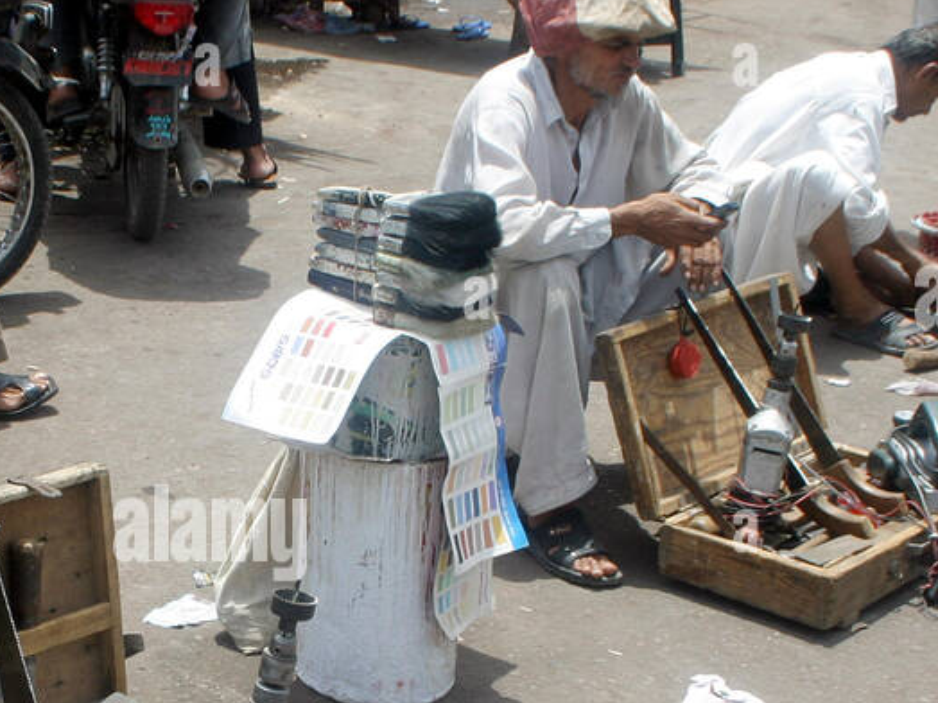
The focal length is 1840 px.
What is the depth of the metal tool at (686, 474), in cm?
506.4
